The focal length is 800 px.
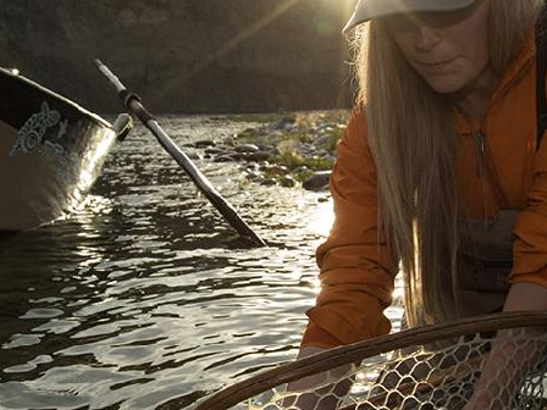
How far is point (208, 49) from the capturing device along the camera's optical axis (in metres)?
60.2

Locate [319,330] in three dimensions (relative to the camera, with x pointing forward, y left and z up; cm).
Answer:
(229, -13, -36)

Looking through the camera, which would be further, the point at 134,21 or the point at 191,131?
the point at 134,21

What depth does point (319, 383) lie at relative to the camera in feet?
6.73

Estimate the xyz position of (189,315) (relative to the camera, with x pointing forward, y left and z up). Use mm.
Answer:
(4373, 462, -610)

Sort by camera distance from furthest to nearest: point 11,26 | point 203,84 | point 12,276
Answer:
point 203,84 → point 11,26 → point 12,276

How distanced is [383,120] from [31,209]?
521cm

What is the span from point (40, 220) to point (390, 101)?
5.48m

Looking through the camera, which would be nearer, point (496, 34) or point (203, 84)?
point (496, 34)

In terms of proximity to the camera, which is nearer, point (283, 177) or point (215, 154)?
point (283, 177)

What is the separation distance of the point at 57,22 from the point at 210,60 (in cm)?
1234

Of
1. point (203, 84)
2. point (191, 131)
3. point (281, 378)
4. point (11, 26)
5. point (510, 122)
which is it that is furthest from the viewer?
point (203, 84)

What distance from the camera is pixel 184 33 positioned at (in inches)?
2339

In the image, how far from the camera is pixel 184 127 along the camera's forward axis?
28.1 m

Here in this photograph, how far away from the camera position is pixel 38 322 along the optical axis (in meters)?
4.21

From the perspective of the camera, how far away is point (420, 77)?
2.45 metres

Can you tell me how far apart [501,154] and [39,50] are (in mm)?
50938

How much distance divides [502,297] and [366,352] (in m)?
1.12

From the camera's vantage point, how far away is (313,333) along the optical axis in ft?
7.54

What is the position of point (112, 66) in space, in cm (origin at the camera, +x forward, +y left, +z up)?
(5484, 1107, 953)

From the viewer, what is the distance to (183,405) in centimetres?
305

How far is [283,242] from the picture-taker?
6641 millimetres

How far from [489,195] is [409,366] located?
658mm
